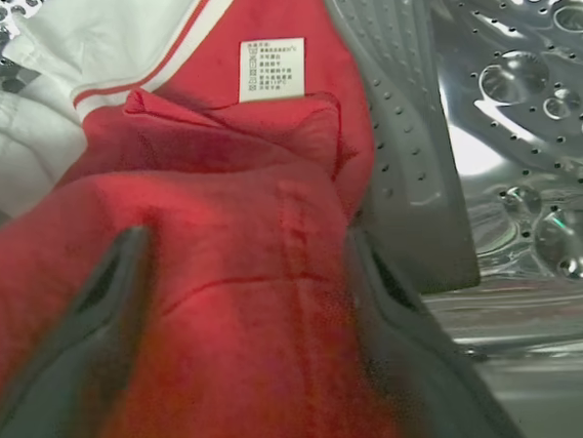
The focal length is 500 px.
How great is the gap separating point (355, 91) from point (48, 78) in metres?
0.114

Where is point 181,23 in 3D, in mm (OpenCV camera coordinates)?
(-43, -76, 188)

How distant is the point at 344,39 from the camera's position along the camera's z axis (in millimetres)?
193

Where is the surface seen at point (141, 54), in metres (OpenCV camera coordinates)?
(-0.058, -0.063, 0.186)

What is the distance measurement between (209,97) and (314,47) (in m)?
0.044

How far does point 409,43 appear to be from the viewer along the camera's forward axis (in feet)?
0.643

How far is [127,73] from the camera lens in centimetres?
18.2

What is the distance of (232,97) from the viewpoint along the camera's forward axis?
0.569 ft

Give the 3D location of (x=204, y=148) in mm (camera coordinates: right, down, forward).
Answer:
(-28, -23, 160)

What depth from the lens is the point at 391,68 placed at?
0.625ft

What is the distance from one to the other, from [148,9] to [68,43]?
3.6cm

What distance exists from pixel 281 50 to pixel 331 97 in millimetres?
27

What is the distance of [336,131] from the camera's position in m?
0.169

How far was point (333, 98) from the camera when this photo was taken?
17.3cm

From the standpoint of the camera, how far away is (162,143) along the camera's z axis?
0.528 ft

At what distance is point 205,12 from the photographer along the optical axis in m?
0.187
